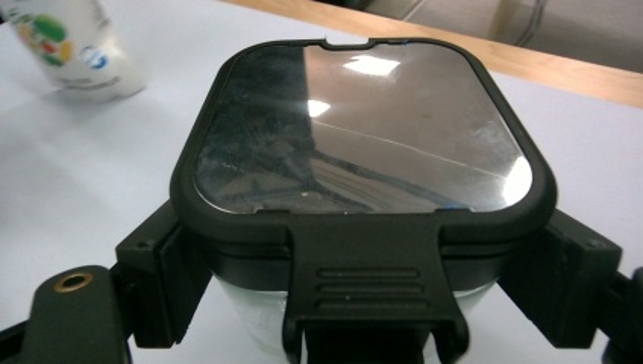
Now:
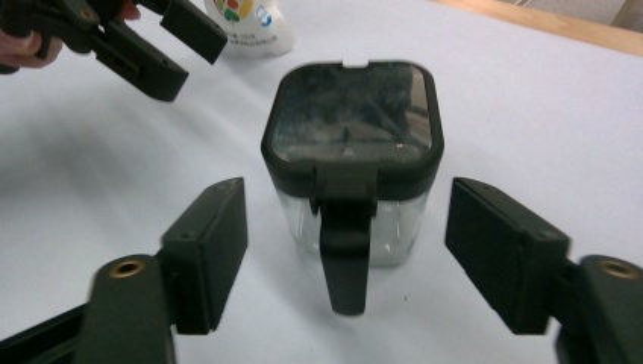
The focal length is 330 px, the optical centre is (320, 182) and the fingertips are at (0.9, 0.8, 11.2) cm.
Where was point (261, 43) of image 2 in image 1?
[101, 86]
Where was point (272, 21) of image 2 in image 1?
[108, 61]
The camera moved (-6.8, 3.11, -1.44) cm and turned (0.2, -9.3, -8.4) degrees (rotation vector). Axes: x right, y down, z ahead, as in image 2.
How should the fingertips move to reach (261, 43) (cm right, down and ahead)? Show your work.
Match in image 1: (101, 86)
Lens distortion: small
With the camera's turn undone = (101, 86) rotated by (-0.2, 9.3, 8.4) degrees = (186, 70)
Parallax in x = 186 - 261 = -75 px
Pixels from centre = 186 - 320 = -134 px
Depth = (focal length × move right - pixels from centre × move ahead) / parallax = (330 × (-6.8) - (-134) × (-1.44)) / (-75) = (-2244 - 192.96) / (-75) = -2436.96 / (-75) = 32.5 cm
Right of the camera ≈ -5.8 cm
Down from the camera ≈ -13.8 cm
Offset = (right, down, depth) - fingertips = (-5.8, -13.8, 32.5) - (0.9, 0.8, 11.2) = (-6.7, -14.6, 21.3) cm
Is that point where the fingertips would close? no
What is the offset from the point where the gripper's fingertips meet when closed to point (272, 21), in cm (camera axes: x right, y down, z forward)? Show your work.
Match in image 1: (108, 61)
Lens distortion: small
With the camera's turn undone = (108, 61) rotated by (-0.2, 9.3, 8.4) degrees = (195, 48)
Parallax in x = 195 - 272 = -77 px
Pixels from centre = 195 - 320 = -125 px
Depth = (focal length × move right - pixels from centre × move ahead) / parallax = (330 × (-6.8) - (-125) × (-1.44)) / (-77) = (-2244 - 180) / (-77) = -2424 / (-77) = 31.5 cm
Right of the camera = (x - centre x) × depth / focal length = (272 - 320) × 31.5 / 330 = -4.6 cm
Down from the camera = (y - centre y) × depth / focal length = (21 - 182) × 31.5 / 330 = -15.4 cm
Offset = (right, down, depth) - fingertips = (-4.6, -15.4, 31.5) - (0.9, 0.8, 11.2) = (-5.5, -16.2, 20.3) cm
Is that point where the fingertips would close? no
